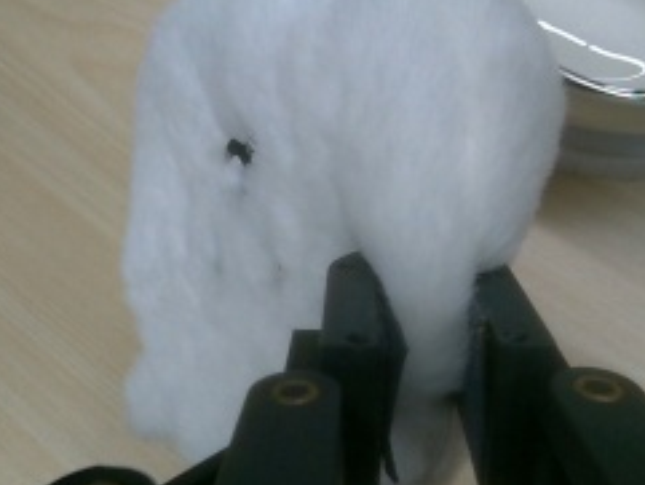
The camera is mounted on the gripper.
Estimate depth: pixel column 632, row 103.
approximately 0.15 m

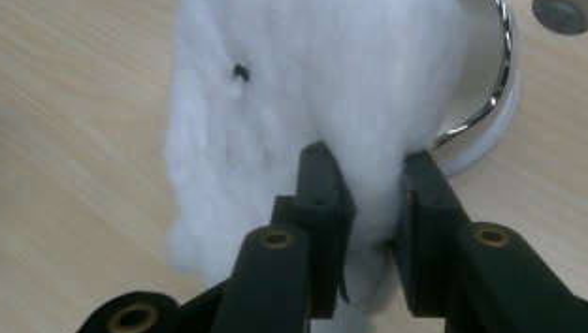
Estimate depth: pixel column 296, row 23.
approximately 0.09 m

